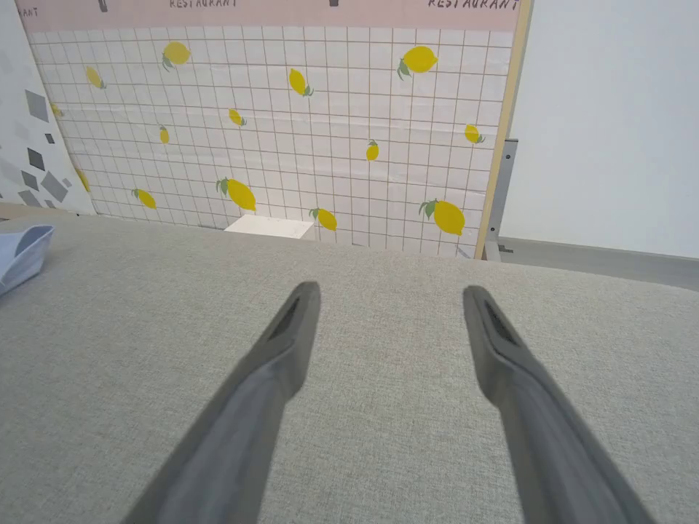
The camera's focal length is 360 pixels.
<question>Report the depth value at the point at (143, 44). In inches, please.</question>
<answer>35.3 inches</answer>
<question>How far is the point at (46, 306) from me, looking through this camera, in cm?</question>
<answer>36.0 centimeters</answer>
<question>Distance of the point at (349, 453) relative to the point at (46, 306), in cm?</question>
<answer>32.9 centimeters</answer>
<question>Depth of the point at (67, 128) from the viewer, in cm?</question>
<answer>109.4 centimeters</answer>
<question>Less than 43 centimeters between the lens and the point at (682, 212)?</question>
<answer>no</answer>
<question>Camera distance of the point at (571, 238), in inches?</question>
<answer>39.7 inches</answer>
